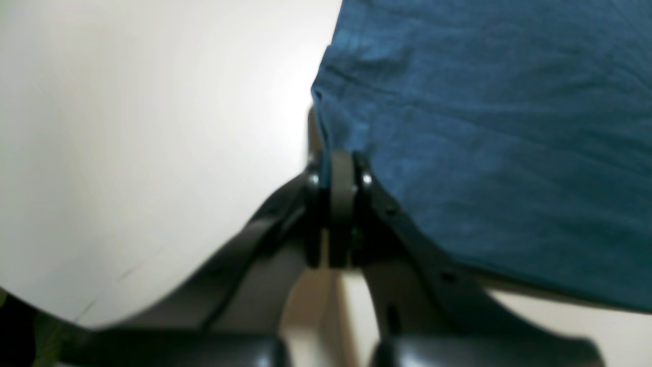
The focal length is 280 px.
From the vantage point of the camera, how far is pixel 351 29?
0.179 m

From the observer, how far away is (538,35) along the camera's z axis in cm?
20.7

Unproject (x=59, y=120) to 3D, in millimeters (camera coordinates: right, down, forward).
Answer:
(-154, -37, 154)

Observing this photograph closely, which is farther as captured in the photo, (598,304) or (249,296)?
(598,304)

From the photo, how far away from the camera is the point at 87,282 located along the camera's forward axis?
14.2 centimetres

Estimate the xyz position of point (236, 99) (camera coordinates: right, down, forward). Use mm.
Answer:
(-58, -52, 167)

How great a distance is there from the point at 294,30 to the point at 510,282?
212 millimetres

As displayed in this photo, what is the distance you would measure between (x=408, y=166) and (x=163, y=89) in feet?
0.496

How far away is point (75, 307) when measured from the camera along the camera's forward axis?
138mm

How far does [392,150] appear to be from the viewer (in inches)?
6.31

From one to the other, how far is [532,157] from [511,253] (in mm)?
66

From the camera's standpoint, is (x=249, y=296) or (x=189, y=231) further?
(x=189, y=231)

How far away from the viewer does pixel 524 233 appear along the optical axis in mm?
172

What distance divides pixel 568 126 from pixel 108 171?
29.6 centimetres

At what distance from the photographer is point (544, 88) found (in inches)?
7.88

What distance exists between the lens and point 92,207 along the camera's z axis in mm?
150

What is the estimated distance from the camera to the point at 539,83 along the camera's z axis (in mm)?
200

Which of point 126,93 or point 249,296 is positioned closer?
point 249,296

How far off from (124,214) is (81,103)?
0.070 meters

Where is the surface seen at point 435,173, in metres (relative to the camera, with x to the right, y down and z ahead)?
(0.061, -0.008, 0.162)

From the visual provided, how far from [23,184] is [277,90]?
5.82 inches
